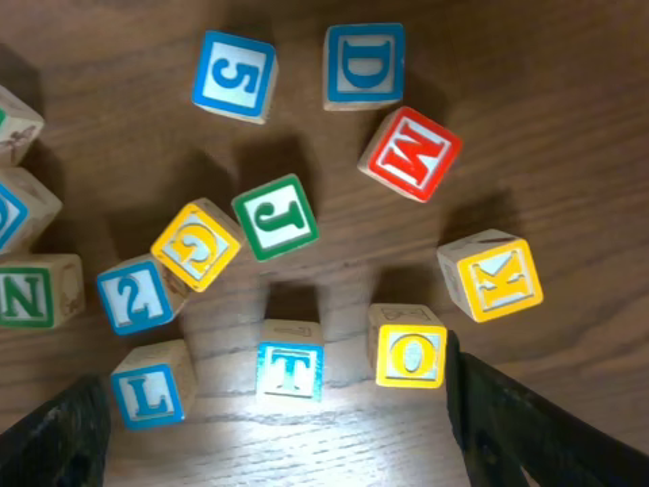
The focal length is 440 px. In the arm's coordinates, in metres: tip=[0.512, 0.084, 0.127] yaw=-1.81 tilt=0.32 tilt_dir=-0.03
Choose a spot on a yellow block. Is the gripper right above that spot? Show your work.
Yellow block: pixel (194, 248)
Going straight down, the gripper lands at: (285, 281)
Offset right in the picture ≈ -0.040 m
Offset up in the picture ≈ 0.020 m
Picture right, in the arm's axes = (cos(yaw), sin(yaw)) = (cos(-1.81), sin(-1.81)) = (-0.237, -0.972)
Picture up, in the arm's axes = (-sin(yaw), cos(yaw)) = (0.972, -0.237)
Move = offset right × picture right + offset up × picture up = -0.040 × (-0.237, -0.972) + 0.020 × (0.972, -0.237) = (0.029, 0.034) m
Goal = tip + move = (0.512, 0.084) + (0.029, 0.034) = (0.541, 0.118) m
Distance to move = √(0.029² + 0.034²) = 0.045 m
Lined up (within 0.02 m)? 0.045 ≥ 0.02, so no
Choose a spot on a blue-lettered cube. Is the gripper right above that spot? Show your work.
Blue-lettered cube: pixel (154, 384)
Going straight down, the gripper lands at: (285, 281)
Offset right in the picture ≈ -0.061 m
Offset up in the picture ≈ -0.046 m
Picture right, in the arm's axes = (cos(yaw), sin(yaw)) = (cos(-1.81), sin(-1.81)) = (-0.237, -0.972)
Picture up, in the arm's axes = (-sin(yaw), cos(yaw)) = (0.972, -0.237)
Move = offset right × picture right + offset up × picture up = -0.061 × (-0.237, -0.972) + (-0.046) × (0.972, -0.237) = (-0.030, 0.070) m
Goal = tip + move = (0.512, 0.084) + (-0.030, 0.070) = (0.482, 0.154) m
Distance to move = √((-0.030)² + 0.070²) = 0.076 m
Lined up (within 0.02 m)? 0.076 ≥ 0.02, so no
